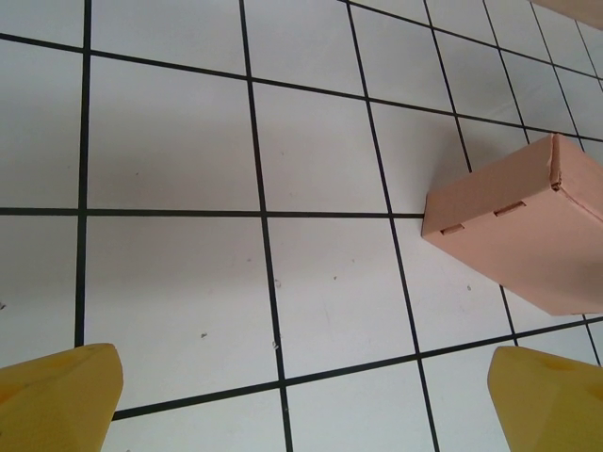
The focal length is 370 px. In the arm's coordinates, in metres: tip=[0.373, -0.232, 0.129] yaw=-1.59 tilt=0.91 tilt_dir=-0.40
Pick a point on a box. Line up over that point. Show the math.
Box: at (522, 220)
Where the gripper would land: (204, 364)
Offset right in the picture ≈ 0.168 m
Offset up in the picture ≈ 0.083 m
Picture right, in the arm's axes = (cos(yaw), sin(yaw)) = (cos(-1.59), sin(-1.59)) = (-0.019, -1.000)
Picture up, in the arm's axes = (-sin(yaw), cos(yaw)) = (1.000, -0.019)
Move = offset right × picture right + offset up × picture up = 0.168 × (-0.019, -1.000) + 0.083 × (1.000, -0.019) = (0.080, -0.170) m
Goal = tip + move = (0.373, -0.232) + (0.080, -0.170) = (0.453, -0.402) m
Distance to move = √(0.080² + (-0.170)²) = 0.188 m
Lined up to begin with (within 0.02 m)? 0.188 ≥ 0.02, so no
